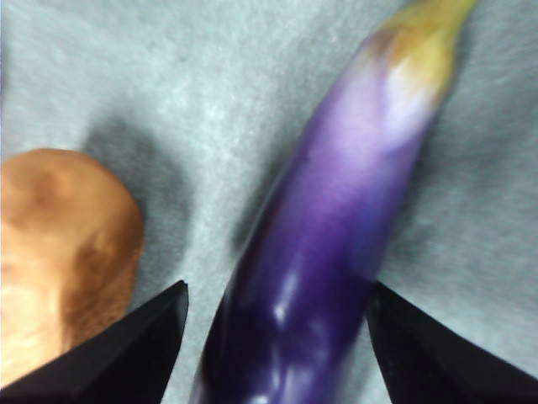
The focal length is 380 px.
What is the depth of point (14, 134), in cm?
15.2
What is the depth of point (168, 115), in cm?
13.3
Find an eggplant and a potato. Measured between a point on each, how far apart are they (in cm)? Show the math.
Eggplant: pixel (328, 244), depth ~ 9.0 cm
Potato: pixel (63, 253), depth ~ 10.5 cm
Difference across the image ~ 7.1 cm
Depth difference = 10.5 - 9.0 = 1.5 cm
Straight-line distance = sqrt(difference across the image**2 + depth difference**2) = sqrt(7.1**2 + 1.5**2) = 7.3 cm
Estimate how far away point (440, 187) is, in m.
0.115
